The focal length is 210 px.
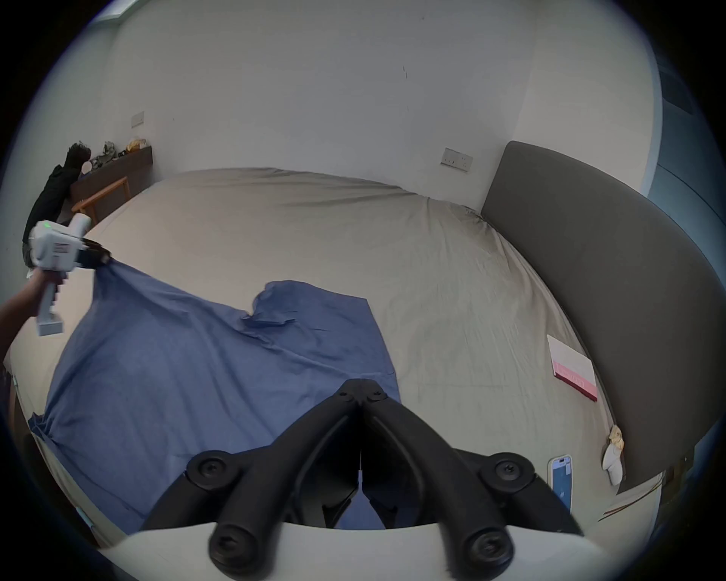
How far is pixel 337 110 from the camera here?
32.10 inches

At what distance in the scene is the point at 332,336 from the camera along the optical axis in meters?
0.331

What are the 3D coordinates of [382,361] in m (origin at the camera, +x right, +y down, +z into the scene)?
(0.029, 0.107, 0.316)

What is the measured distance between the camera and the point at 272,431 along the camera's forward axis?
211 mm

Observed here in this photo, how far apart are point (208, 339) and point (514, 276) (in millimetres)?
842

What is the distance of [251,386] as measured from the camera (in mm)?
246

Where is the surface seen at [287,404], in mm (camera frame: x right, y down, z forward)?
(-97, 146, 241)

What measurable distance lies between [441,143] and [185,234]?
1193 millimetres

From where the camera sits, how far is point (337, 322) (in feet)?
1.149

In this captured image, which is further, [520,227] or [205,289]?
[520,227]

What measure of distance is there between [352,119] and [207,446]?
4.114ft

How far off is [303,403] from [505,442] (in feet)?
1.038

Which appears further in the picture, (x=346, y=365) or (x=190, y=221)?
(x=190, y=221)

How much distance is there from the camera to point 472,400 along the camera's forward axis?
0.287m

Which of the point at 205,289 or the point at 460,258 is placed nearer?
the point at 205,289

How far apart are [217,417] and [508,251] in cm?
103.8

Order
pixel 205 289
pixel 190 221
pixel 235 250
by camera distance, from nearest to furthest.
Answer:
pixel 205 289 → pixel 235 250 → pixel 190 221

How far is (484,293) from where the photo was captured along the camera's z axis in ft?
1.659

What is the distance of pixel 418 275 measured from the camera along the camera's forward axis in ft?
1.652

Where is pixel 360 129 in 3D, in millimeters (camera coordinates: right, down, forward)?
(-11, -811, 886)

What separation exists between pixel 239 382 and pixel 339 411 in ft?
0.793

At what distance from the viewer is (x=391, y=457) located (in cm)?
6.2

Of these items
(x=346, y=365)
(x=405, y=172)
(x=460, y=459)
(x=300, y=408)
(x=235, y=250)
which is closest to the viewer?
(x=460, y=459)
